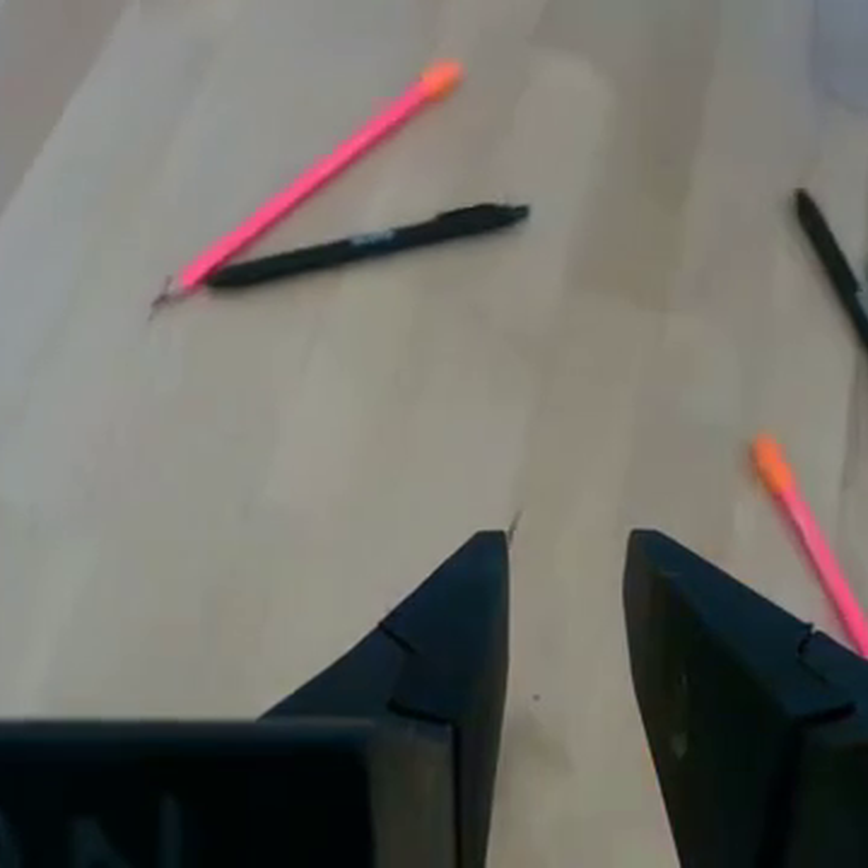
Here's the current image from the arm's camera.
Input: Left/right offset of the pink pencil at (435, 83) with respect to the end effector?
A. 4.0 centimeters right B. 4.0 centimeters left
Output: B
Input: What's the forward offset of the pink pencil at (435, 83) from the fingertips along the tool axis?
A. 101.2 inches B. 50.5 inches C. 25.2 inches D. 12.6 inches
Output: D
